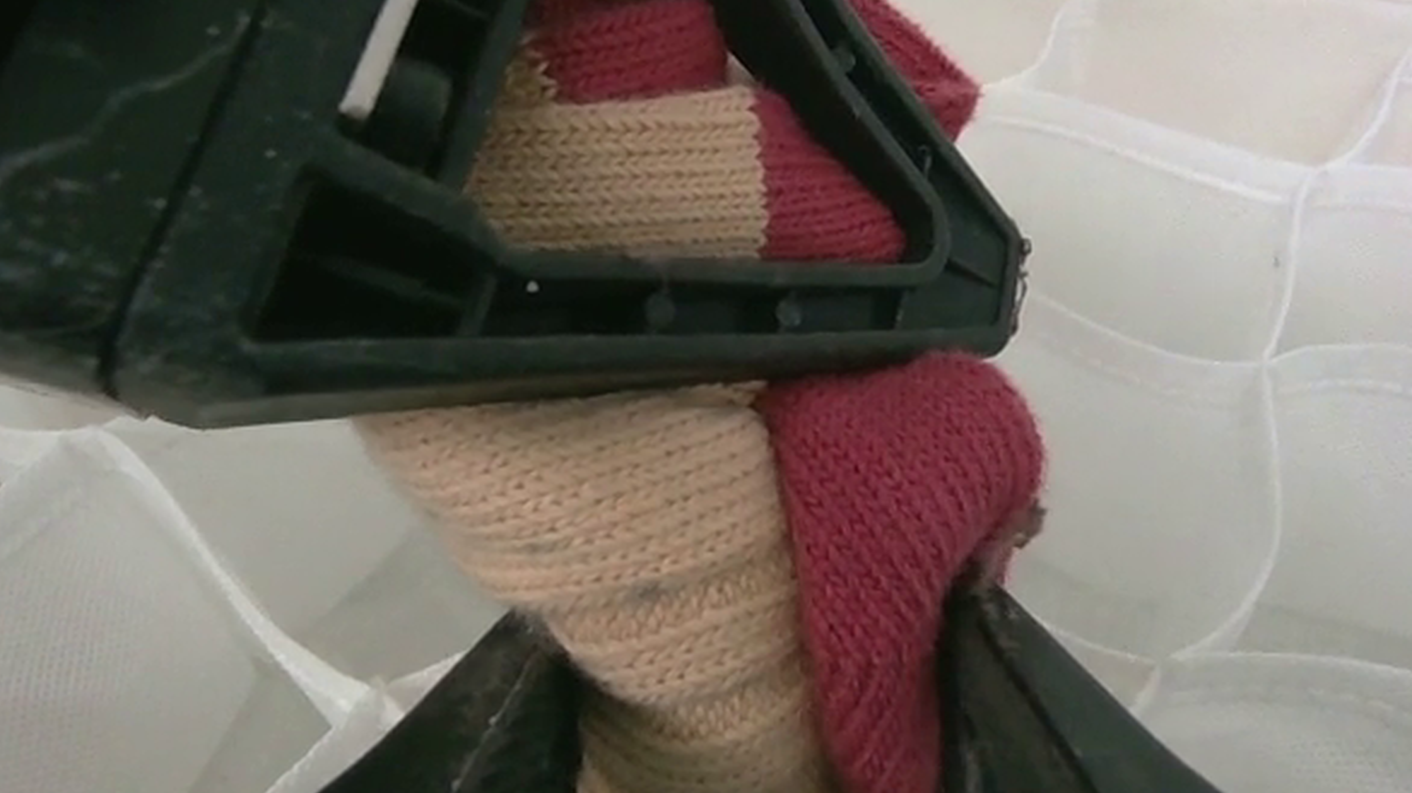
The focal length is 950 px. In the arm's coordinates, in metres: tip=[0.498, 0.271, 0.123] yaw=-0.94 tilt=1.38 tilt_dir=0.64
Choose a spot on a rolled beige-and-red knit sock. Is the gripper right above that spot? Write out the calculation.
Rolled beige-and-red knit sock: at (687, 521)
Going straight down, the gripper lands at: (761, 613)
Offset right in the picture ≈ -0.004 m
Offset up in the picture ≈ -0.009 m (measured parallel to the ground, though from here the point appears above the landing spot)
Picture right, in the arm's axes = (cos(yaw), sin(yaw)) = (cos(-0.94), sin(-0.94)) = (0.590, -0.808)
Picture up, in the arm's axes = (-sin(yaw), cos(yaw)) = (0.808, 0.590)
Move = offset right × picture right + offset up × picture up = -0.004 × (0.590, -0.808) + (-0.009) × (0.808, 0.590) = (-0.010, -0.002) m
Goal = tip + move = (0.498, 0.271) + (-0.010, -0.002) = (0.488, 0.269) m
Length of the move = √((-0.010)² + (-0.002)²) = 0.010 m
Lined up (within 0.02 m)? 0.010 < 0.02, so yes
